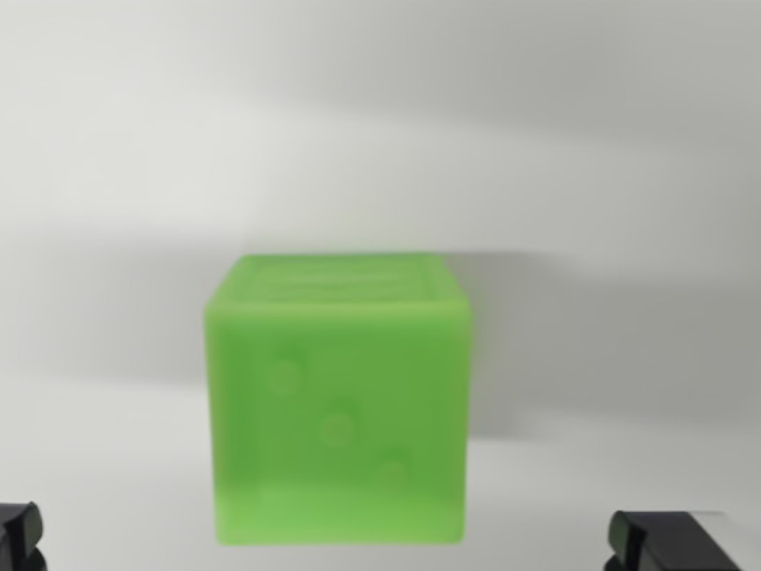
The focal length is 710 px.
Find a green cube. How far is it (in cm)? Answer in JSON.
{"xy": [339, 351], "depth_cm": 14.8}
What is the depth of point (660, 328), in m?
0.200
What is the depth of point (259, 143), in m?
0.187
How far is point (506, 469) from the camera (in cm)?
21.2
